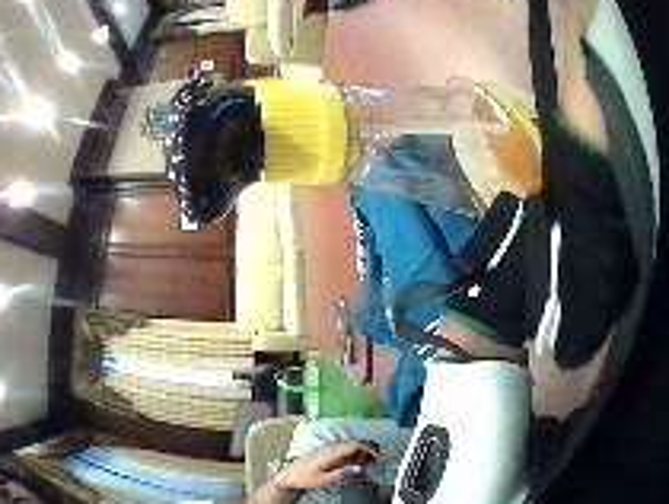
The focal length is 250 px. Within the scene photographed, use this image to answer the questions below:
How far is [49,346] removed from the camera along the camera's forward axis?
1.97 m

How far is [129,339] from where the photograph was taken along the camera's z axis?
8.305 ft

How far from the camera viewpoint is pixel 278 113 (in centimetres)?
6.1

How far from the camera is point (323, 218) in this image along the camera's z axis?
0.75 m

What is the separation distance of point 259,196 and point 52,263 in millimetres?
3341

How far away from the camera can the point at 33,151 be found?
4.393 feet

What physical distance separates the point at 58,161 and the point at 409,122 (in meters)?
4.35

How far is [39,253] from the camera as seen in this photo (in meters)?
1.75

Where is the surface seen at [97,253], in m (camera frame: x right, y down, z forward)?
(-3.435, 0.245, 2.577)

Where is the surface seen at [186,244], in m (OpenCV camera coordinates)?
(-2.011, -0.039, 3.028)

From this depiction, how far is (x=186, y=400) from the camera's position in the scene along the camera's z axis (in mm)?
2637

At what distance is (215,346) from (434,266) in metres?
3.26

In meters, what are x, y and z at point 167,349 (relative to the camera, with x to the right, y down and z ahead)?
(-1.992, 1.402, 2.671)

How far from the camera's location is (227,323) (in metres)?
2.95

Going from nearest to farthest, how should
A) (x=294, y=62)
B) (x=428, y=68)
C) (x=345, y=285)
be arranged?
(x=428, y=68) < (x=345, y=285) < (x=294, y=62)

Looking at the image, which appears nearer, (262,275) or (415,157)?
(415,157)

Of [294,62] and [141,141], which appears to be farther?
[141,141]

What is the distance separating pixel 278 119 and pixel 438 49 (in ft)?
0.86

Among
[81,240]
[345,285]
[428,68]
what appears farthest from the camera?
[81,240]

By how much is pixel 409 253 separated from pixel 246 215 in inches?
77.30

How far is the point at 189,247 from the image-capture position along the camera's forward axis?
9.963 ft

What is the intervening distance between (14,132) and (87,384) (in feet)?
12.21

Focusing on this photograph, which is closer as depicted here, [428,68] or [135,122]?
[428,68]
